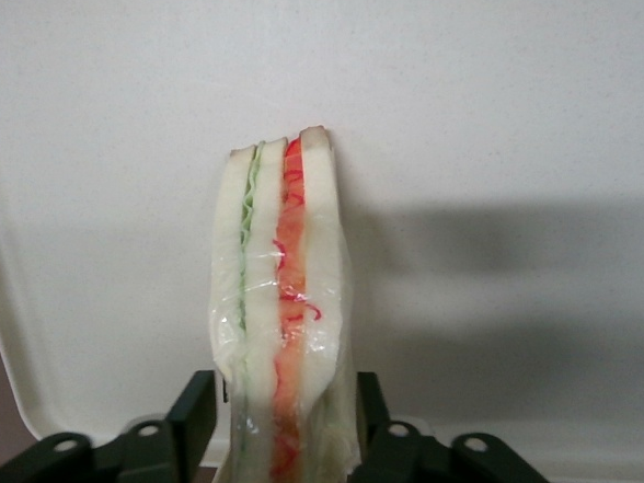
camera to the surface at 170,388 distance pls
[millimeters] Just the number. 240
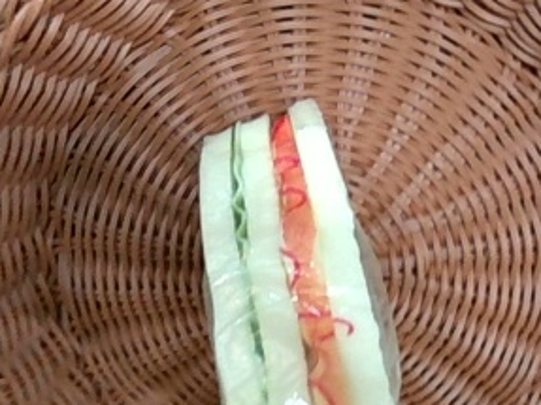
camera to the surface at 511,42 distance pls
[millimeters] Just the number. 275
